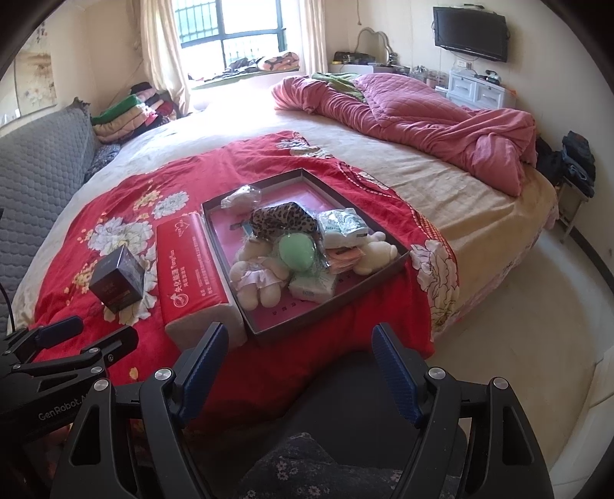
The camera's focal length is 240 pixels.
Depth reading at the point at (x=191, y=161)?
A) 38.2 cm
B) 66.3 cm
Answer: B
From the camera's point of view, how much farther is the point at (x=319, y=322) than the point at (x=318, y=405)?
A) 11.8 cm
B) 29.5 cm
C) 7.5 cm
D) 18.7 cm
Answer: C
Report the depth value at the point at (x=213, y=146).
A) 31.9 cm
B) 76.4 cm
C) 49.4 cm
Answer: B
